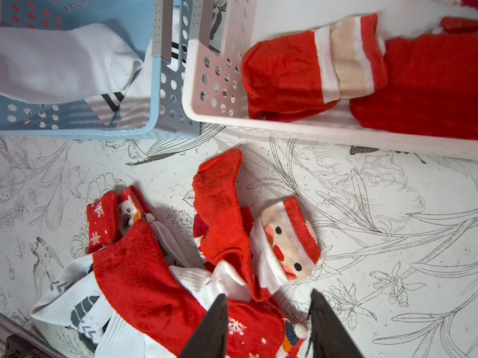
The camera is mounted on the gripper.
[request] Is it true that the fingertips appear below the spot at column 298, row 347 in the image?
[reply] No
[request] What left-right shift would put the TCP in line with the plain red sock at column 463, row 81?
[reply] Right by 15.3cm
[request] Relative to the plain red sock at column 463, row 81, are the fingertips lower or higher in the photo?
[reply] Lower
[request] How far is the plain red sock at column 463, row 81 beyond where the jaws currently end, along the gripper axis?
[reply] 12.3cm
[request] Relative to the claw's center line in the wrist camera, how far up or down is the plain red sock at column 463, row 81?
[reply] Up by 8.1cm
